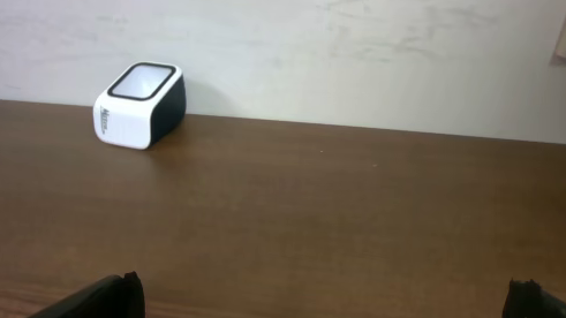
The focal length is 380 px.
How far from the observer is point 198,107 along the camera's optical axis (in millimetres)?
650

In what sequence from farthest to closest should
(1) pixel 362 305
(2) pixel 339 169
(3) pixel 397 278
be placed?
(2) pixel 339 169 → (3) pixel 397 278 → (1) pixel 362 305

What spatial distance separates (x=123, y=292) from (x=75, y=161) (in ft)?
1.53

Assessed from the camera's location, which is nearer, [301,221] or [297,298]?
[297,298]

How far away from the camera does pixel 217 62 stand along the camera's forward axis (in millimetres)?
608

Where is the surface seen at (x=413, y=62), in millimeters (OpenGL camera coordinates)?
(201, 148, -564)

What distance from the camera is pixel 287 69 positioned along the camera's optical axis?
1.958 ft

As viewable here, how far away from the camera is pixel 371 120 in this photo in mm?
617

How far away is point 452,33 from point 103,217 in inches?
20.42

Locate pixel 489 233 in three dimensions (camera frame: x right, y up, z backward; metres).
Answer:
(0.222, -0.080, -0.384)

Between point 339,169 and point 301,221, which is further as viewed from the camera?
point 339,169

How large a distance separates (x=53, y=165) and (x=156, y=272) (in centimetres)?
25.6

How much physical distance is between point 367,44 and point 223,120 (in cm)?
26.3

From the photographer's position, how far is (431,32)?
1.768ft

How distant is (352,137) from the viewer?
588mm

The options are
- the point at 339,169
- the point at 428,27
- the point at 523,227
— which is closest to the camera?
the point at 523,227

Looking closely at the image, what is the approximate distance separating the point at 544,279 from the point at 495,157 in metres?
0.25

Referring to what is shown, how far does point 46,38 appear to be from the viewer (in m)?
0.63

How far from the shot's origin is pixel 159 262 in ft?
1.14

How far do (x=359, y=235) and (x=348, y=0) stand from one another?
345 millimetres

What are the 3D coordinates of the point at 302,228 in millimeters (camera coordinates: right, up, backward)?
(21, -73, -389)

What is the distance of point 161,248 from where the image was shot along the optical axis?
36.2 centimetres

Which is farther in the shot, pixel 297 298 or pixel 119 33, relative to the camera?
pixel 119 33
